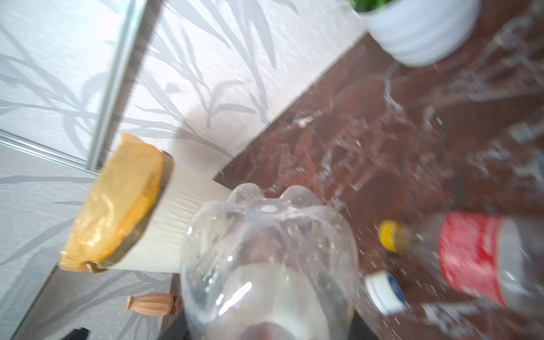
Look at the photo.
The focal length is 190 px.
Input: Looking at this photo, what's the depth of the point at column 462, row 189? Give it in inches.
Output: About 8in
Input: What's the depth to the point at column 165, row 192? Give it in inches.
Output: About 15in
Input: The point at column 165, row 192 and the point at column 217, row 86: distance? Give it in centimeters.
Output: About 31cm
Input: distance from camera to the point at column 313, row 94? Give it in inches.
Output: About 18in
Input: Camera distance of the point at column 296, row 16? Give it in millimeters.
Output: About 411mm
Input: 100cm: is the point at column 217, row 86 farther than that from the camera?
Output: No
